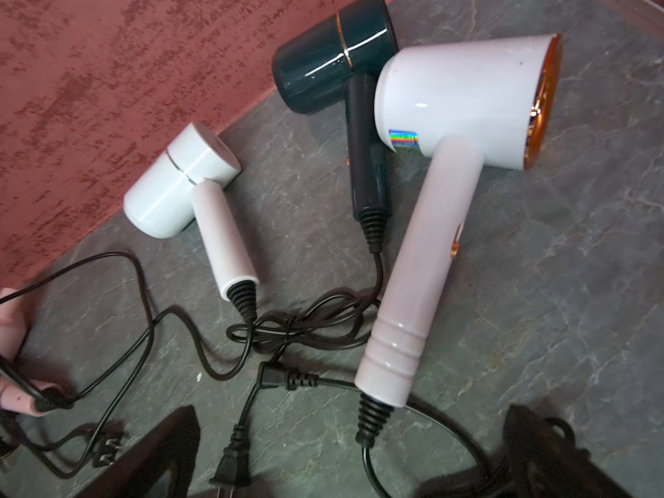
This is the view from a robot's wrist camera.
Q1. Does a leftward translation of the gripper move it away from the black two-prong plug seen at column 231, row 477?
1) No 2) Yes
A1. 1) No

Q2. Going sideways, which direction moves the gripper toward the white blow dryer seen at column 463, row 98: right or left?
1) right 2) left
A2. 1) right

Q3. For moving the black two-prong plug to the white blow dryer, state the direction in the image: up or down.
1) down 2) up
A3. 2) up

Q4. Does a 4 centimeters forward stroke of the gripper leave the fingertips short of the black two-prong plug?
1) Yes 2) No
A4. 1) Yes

